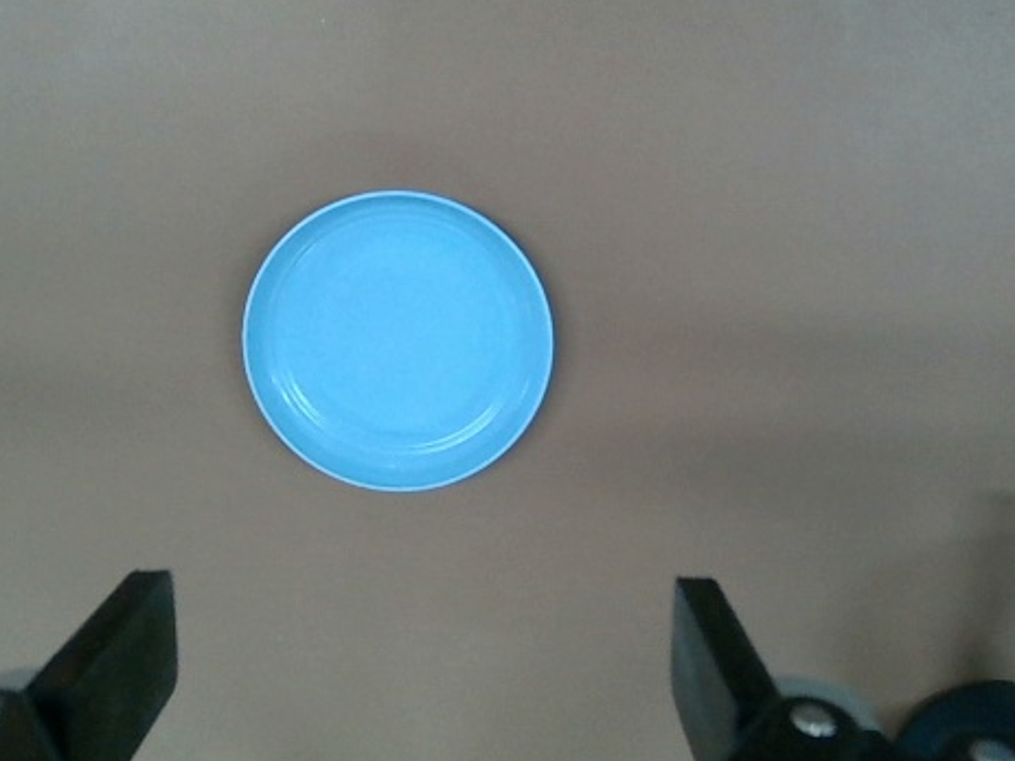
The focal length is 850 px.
The width of the blue plate is 20 cm.
